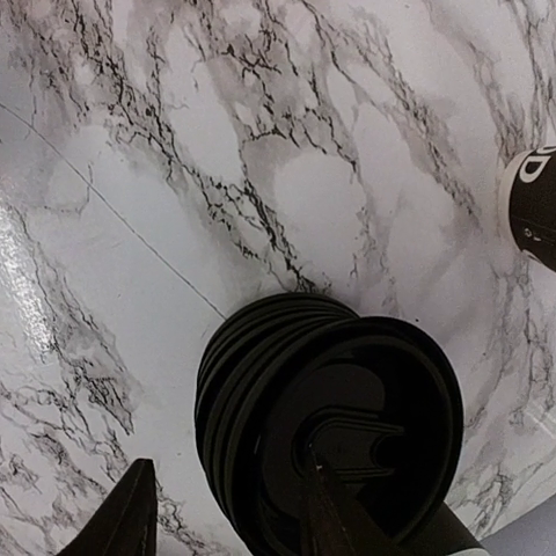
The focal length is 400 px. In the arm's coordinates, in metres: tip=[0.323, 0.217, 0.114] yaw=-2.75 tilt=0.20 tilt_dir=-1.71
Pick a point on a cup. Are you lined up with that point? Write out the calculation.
Cup: pixel (551, 185)
Spot straight below the gripper: (225, 459)
Error right in the picture: about 0.162 m
Error up in the picture: about 0.076 m
Picture right, in the arm's axes = (cos(yaw), sin(yaw)) = (cos(-2.75), sin(-2.75)) = (-0.924, -0.382)
Picture up, in the arm's axes = (-sin(yaw), cos(yaw)) = (0.382, -0.924)
Move = error right * picture right + error up * picture up = 0.162 * (-0.924, -0.382) + 0.076 * (0.382, -0.924) = (-0.121, -0.132) m
Goal = tip + move = (0.323, 0.217) + (-0.121, -0.132) = (0.202, 0.085) m
Length of the move = sqrt((-0.121)^2 + (-0.132)^2) = 0.179 m
Lined up (within 0.02 m)? 0.179 >= 0.02, so no
